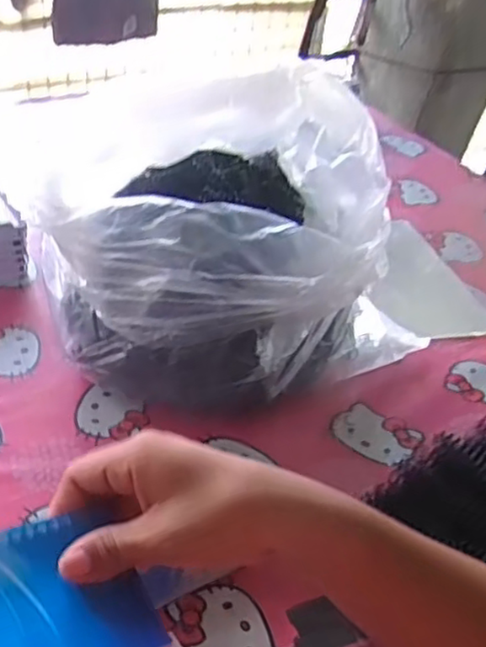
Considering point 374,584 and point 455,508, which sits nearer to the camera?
point 374,584

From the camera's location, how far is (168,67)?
204.9 cm

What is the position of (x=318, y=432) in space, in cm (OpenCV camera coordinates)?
(7.2, 11.3, 67.4)

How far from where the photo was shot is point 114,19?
1.822m

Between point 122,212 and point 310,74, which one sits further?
point 310,74

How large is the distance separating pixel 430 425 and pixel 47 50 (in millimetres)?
1564

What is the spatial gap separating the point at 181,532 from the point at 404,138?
44.24 inches

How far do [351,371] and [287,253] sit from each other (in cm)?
16.7

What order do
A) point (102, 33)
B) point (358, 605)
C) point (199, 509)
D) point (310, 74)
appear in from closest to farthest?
point (199, 509) → point (358, 605) → point (310, 74) → point (102, 33)

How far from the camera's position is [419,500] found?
1.828ft

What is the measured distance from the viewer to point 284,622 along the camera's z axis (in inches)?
19.15

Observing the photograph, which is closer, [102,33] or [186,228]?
[186,228]

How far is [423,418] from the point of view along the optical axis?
2.336 ft

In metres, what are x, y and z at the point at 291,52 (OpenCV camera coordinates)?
(0.115, -0.782, 2.250)

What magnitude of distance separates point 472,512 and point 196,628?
23.6 cm

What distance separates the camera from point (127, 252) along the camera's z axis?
1.988 ft

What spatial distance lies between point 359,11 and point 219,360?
221.6 cm

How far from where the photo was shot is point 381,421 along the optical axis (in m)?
0.696

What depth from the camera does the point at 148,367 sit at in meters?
0.623

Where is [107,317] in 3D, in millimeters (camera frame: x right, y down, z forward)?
(-129, -3, 620)

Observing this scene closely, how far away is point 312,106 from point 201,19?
1.456 m

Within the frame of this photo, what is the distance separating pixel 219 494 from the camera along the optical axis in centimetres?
28.6

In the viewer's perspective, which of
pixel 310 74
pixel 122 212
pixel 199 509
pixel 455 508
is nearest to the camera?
pixel 199 509
